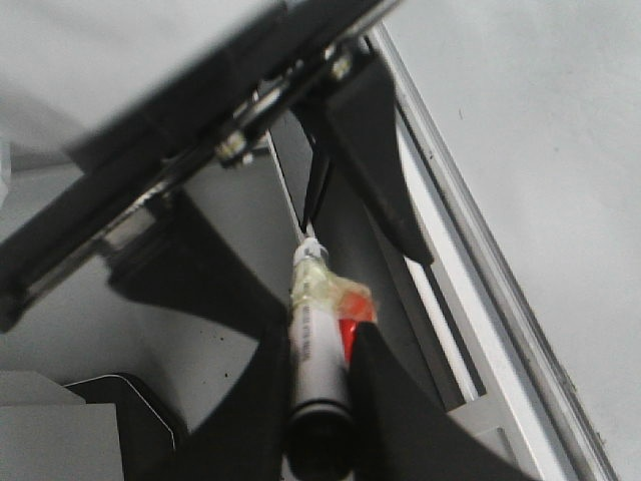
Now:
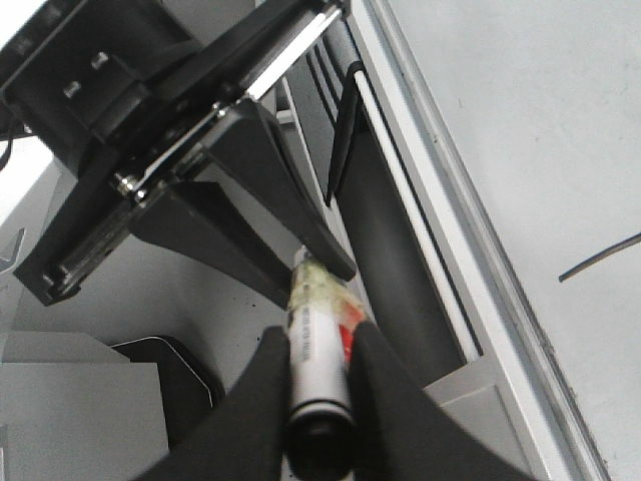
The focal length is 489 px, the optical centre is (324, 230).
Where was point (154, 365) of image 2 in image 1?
[112, 405]
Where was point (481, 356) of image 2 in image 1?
[482, 395]
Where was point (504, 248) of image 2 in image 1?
[513, 272]
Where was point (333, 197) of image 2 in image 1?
[309, 223]
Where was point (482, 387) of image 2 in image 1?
[483, 430]
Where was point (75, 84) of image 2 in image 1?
moved
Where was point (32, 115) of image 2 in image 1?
moved
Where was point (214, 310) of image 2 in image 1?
[179, 344]
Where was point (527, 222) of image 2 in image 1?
[542, 243]
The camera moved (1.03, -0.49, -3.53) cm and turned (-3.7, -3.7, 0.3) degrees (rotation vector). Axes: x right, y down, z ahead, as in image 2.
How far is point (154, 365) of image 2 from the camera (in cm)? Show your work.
In image 1: (112, 405)
Lens distortion: small
Corrected for the turn = (112, 405) rotated by (3.7, 3.7, -0.3) degrees = (153, 367)
Disparity in y = 367 - 365 = 2 px, too small to triangulate
Estimated depth ~ 85.7 cm
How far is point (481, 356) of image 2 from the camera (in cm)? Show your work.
In image 1: (482, 395)
Lens distortion: small
Corrected for the turn = (482, 395) rotated by (3.7, 3.7, -0.3) degrees = (515, 363)
Disparity in x = 515 - 481 = 34 px
Pixels from centre = 515 - 324 = 191 px
Depth = (focal length * move right - pixels from centre * move ahead) / disparity = (489 * 1.03 - 191 * (-3.53)) / 34 = (503.67 - (-674.23)) / 34 = 1177.9 / 34 = 34.6 cm
